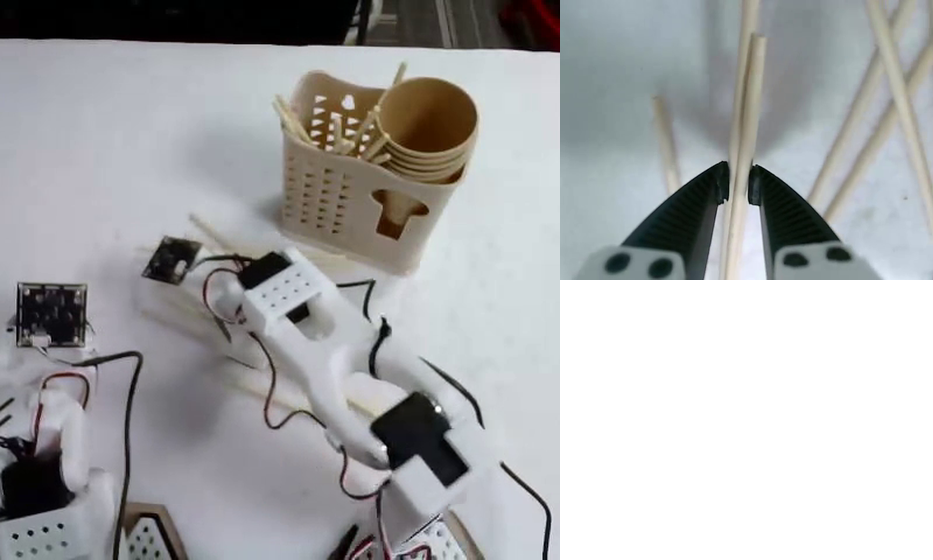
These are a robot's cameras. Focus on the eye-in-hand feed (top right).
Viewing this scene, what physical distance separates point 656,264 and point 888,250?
0.155 meters

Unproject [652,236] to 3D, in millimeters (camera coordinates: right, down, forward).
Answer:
(-29, 32, 86)

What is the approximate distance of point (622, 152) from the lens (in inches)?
5.37

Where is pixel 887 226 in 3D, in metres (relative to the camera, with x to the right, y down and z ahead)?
(0.088, 0.055, 0.163)

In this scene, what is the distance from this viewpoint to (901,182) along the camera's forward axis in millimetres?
152

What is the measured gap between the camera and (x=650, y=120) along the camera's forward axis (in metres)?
0.131

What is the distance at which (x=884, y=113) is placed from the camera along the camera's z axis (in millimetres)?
137

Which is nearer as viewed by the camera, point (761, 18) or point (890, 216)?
point (761, 18)

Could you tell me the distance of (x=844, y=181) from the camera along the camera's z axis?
5.92 inches

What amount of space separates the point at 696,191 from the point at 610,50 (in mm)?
73

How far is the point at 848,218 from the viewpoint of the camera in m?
0.159

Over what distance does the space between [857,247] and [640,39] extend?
0.558ft

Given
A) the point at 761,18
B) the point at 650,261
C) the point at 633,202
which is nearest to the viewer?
the point at 650,261

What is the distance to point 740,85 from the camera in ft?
0.416

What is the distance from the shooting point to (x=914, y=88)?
0.132 meters

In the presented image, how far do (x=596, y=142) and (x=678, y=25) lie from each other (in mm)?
71

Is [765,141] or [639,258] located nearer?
[639,258]

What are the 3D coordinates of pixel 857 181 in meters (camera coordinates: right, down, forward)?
(0.065, 0.026, 0.150)

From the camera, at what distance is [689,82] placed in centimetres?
12.6

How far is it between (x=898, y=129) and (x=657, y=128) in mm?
125

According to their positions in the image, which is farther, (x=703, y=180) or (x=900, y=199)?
(x=900, y=199)

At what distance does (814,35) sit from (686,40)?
58mm

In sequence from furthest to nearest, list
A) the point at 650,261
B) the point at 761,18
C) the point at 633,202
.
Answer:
the point at 633,202, the point at 761,18, the point at 650,261
